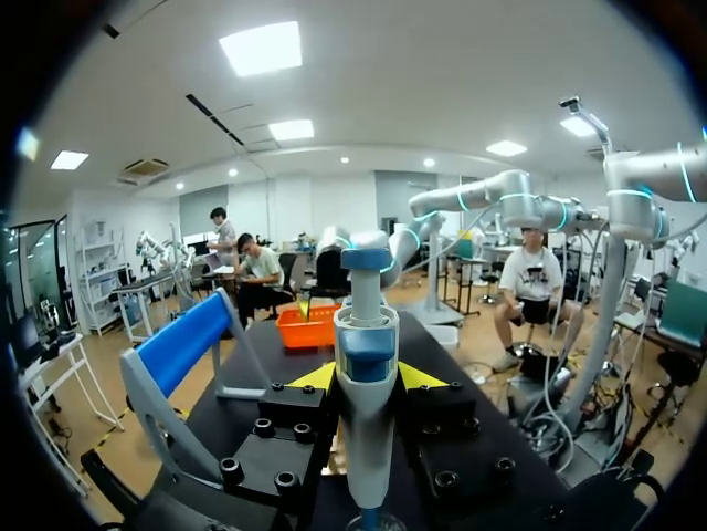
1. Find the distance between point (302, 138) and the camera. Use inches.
approximately 126.8 in
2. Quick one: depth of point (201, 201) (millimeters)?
approximately 4794 mm
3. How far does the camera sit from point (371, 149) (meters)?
approximately 3.793 m
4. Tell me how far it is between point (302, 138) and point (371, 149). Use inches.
approximately 50.1 in
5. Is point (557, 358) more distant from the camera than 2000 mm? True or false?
false
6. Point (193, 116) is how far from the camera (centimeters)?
approximately 164.4 cm
